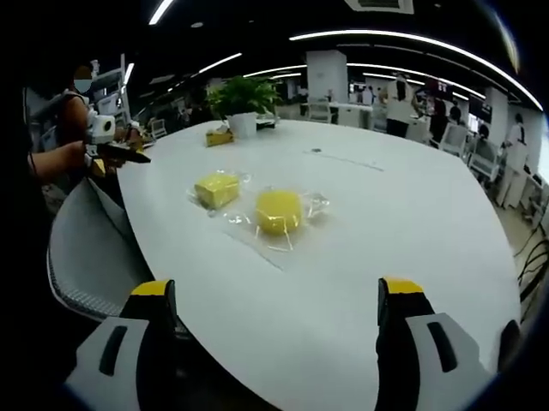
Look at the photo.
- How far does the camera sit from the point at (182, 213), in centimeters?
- The depth is 35.5cm.
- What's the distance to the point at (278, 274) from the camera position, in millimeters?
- The camera is 222mm from the point at (278, 274).
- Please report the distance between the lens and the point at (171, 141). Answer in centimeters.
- It's about 117.0cm away.
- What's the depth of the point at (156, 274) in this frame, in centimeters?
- That's 22.1cm.
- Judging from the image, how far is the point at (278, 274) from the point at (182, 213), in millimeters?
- roughly 254mm
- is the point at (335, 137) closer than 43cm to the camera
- no
